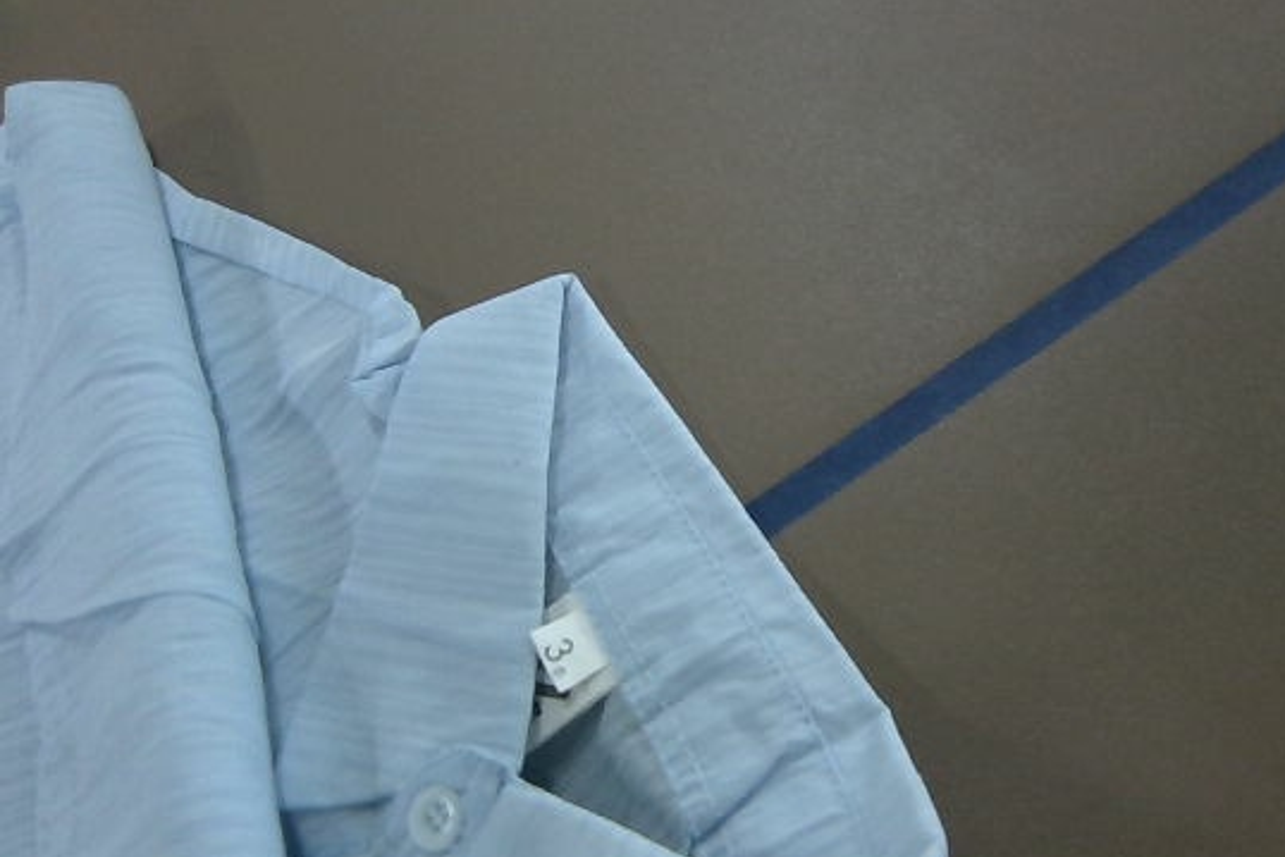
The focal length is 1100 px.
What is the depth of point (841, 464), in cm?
24.3
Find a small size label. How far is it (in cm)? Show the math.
Position in the image: (569, 652)
Edge pixels: (554, 619), (585, 681)
Apparent span = sqrt((585 - 554)**2 + (681 - 619)**2) = 69 px
Actual span ~ 1.4 cm
Distance = focal length * actual span / apparent span = 1100 * 1.4 / 69 = 22.3 cm
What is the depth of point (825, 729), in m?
0.205
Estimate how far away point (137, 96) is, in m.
0.376
